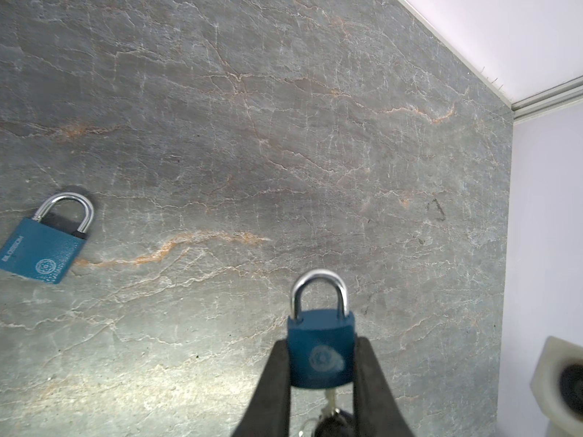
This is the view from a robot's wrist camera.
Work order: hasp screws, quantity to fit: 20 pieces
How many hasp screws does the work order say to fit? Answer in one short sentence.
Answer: The work order says to fit 20 pieces.
How far back from the lens is the blue padlock located at column 319, row 325, in cm?
Answer: Approx. 8.6 centimeters
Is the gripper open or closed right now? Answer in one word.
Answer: Closed
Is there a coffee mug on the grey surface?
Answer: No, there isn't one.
Let me know the depth of the point at column 353, row 171. Answer in cm.
Answer: Approx. 32.7 centimeters
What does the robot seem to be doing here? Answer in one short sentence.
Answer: It seems to be picking up or placing a padlock.
